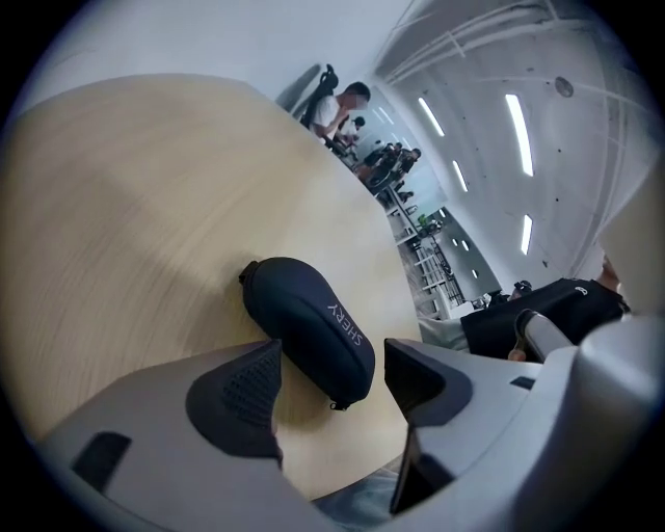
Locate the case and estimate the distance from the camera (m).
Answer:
[309, 324], 0.110 m

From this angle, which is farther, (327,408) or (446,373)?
(327,408)

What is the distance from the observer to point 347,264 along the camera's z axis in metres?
0.296

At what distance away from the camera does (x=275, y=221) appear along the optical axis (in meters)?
0.209

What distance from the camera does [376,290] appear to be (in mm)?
336

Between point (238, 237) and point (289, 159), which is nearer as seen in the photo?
point (238, 237)

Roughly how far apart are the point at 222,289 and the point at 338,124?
5.293 feet

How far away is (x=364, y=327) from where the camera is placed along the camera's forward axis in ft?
0.803

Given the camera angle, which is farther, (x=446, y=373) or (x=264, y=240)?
(x=264, y=240)

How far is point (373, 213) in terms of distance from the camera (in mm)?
638

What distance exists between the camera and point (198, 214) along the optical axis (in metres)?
0.131

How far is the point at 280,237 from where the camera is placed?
20.2 centimetres

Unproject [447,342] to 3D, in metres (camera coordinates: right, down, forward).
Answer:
(0.444, 0.310, 0.501)

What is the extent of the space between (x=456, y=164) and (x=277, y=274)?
5964mm

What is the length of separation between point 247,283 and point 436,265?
510.0cm

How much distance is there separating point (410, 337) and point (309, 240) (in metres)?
0.350

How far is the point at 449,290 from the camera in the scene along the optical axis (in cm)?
377.5

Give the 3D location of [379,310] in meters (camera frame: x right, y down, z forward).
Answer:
(0.093, 0.096, 0.308)
